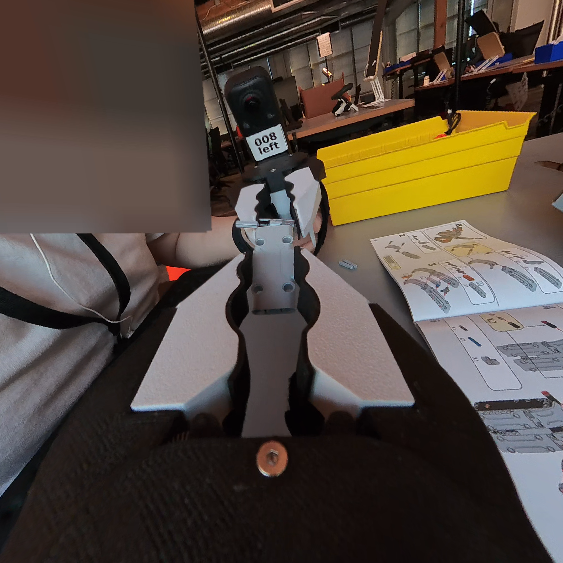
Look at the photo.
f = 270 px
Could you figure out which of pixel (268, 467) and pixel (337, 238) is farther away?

Pixel (337, 238).

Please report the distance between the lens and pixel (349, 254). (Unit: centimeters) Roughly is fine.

About 37 centimeters.

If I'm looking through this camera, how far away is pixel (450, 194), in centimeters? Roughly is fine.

About 41 centimeters.

